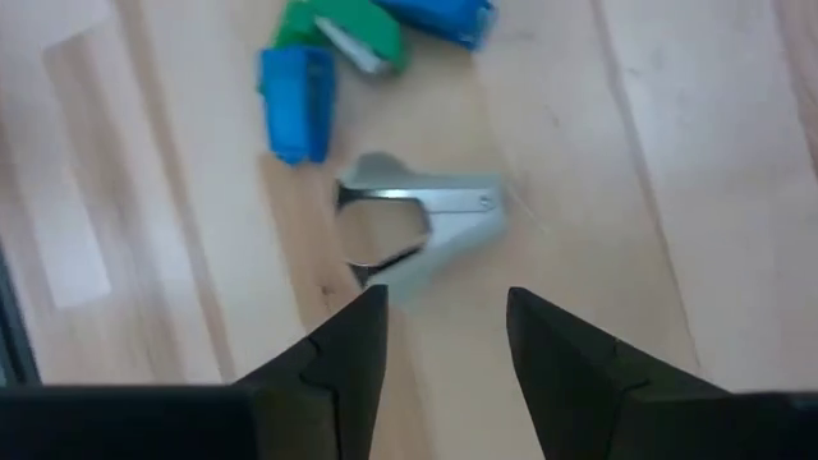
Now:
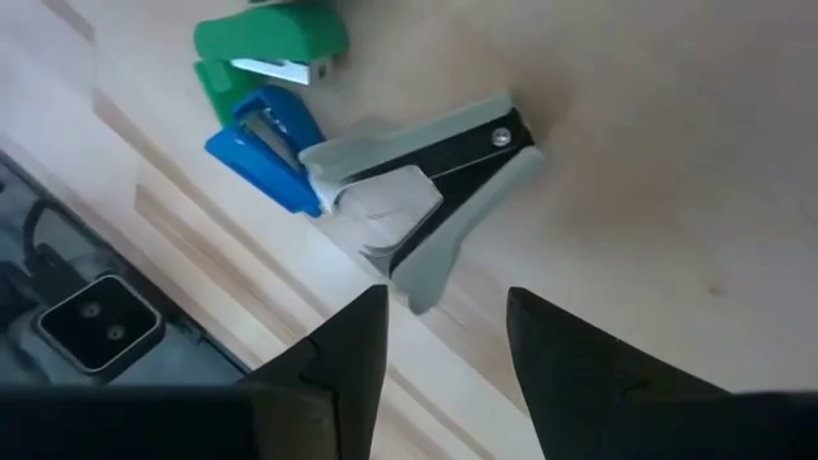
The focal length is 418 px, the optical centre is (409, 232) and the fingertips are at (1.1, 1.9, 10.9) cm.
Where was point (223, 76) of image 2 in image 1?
[304, 21]
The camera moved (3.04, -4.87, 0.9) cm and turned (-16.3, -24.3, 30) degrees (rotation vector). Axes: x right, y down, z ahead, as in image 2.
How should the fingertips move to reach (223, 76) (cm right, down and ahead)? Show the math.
Same point in image 1: (304, 21)
Lens distortion: small
With the camera's turn undone = (304, 21) rotated by (16.3, 24.3, -30) degrees = (340, -79)
Disparity in y = -79 - 76 = -155 px
Pixels from centre = -79 - 232 = -311 px
Depth = (focal length × move down - pixels from centre × move ahead) / disparity = (418 × (-4.87) - (-311) × 0.9) / (-155) = (-2035.66 - (-279.9)) / (-155) = -1755.76 / (-155) = 11.3 cm
Right of the camera = (x - centre x) × depth / focal length = (223 - 409) × 11.3 / 418 = -5.0 cm
Down from the camera = (y - centre y) × depth / focal length = (76 - 232) × 11.3 / 418 = -4.2 cm
Offset = (right, down, depth) - fingertips = (-5.0, -4.2, 11.3) - (1.1, 1.9, 10.9) = (-6.1, -6.1, 0.4) cm
Between the fingers? no
